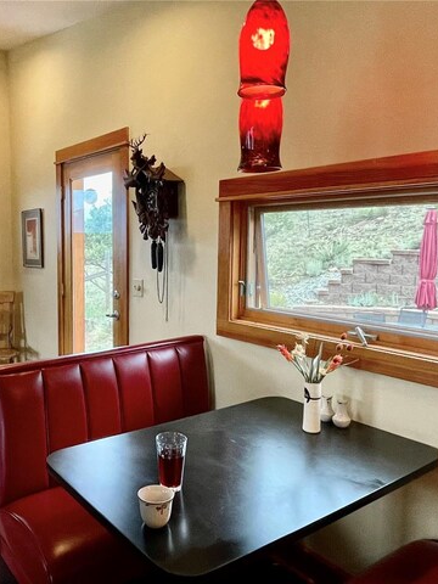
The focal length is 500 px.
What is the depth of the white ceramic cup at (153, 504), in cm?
123.5
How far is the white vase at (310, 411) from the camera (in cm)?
186.0
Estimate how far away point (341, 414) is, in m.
1.926
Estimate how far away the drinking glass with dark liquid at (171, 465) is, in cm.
140.7
